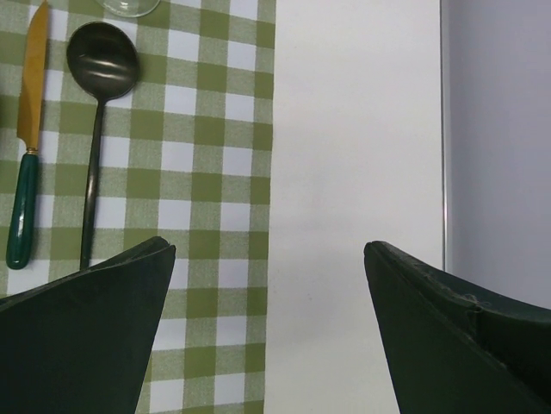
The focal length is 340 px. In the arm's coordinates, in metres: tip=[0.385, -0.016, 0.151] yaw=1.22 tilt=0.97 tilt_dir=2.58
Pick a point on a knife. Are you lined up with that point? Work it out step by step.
Knife: at (21, 226)
Where the gripper would land if lowered straight down: (220, 237)
Error right in the picture ≈ -0.141 m
Error up in the picture ≈ 0.007 m
Picture right, in the arm's axes = (cos(yaw), sin(yaw)) = (cos(1.22), sin(1.22)) = (0.344, 0.939)
Picture up, in the arm's axes = (-sin(yaw), cos(yaw)) = (-0.939, 0.344)
Move = error right × picture right + error up × picture up = -0.141 × (0.344, 0.939) + 0.007 × (-0.939, 0.344) = (-0.055, -0.130) m
New position = tip + move = (0.385, -0.016) + (-0.055, -0.130) = (0.330, -0.146) m
Distance to move = √((-0.055)² + (-0.130)²) = 0.141 m
Lined up (within 0.02 m)? 0.141 ≥ 0.02, so no
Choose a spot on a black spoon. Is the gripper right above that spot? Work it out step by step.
Black spoon: at (102, 55)
Where the gripper would land if lowered straight down: (220, 237)
Error right in the picture ≈ -0.093 m
Error up in the picture ≈ 0.131 m
Picture right, in the arm's axes = (cos(yaw), sin(yaw)) = (cos(1.22), sin(1.22)) = (0.344, 0.939)
Picture up, in the arm's axes = (-sin(yaw), cos(yaw)) = (-0.939, 0.344)
Move = error right × picture right + error up × picture up = -0.093 × (0.344, 0.939) + 0.131 × (-0.939, 0.344) = (-0.155, -0.042) m
New position = tip + move = (0.385, -0.016) + (-0.155, -0.042) = (0.230, -0.058) m
Distance to move = √((-0.155)² + (-0.042)²) = 0.161 m
Lined up (within 0.02 m)? 0.161 ≥ 0.02, so no
